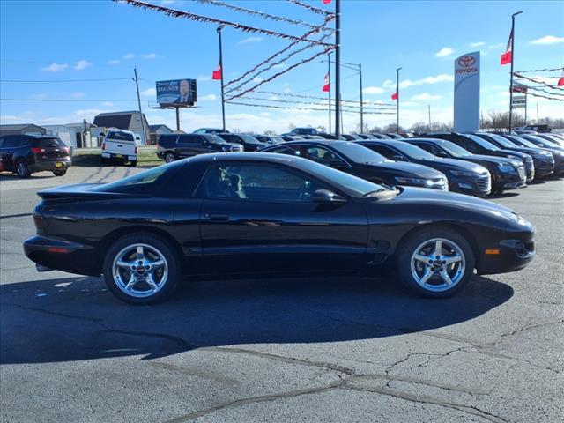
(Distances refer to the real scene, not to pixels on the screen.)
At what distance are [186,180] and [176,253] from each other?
739 mm

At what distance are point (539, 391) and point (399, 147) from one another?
926 centimetres

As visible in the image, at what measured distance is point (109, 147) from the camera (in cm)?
2545

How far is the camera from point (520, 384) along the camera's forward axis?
3.14 meters

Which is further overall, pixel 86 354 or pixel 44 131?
pixel 44 131

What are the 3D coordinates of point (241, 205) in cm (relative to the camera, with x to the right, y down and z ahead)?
(-39, -6, 482)

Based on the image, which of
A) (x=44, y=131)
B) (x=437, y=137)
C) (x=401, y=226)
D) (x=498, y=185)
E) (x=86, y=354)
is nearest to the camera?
(x=86, y=354)

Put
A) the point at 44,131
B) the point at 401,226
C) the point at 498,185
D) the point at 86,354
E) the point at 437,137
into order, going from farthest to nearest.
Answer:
the point at 44,131, the point at 437,137, the point at 498,185, the point at 401,226, the point at 86,354

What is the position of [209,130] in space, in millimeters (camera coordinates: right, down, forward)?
(-5725, -6349, 38875)

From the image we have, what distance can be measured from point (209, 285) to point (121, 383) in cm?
223

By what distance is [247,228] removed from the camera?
476 centimetres

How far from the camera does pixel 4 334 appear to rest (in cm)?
432

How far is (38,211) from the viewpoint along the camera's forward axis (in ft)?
16.7

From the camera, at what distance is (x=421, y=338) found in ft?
12.8

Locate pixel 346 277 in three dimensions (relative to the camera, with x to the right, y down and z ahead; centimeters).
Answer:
(67, 68, 513)

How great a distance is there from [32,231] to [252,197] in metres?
6.14

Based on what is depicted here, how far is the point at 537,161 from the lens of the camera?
16922mm

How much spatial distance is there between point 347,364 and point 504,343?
1.26 m

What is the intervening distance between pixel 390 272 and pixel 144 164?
25064mm

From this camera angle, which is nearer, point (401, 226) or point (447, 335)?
point (447, 335)

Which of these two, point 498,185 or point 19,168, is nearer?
point 498,185

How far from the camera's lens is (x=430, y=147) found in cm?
1358

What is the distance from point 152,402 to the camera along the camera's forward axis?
10.2ft
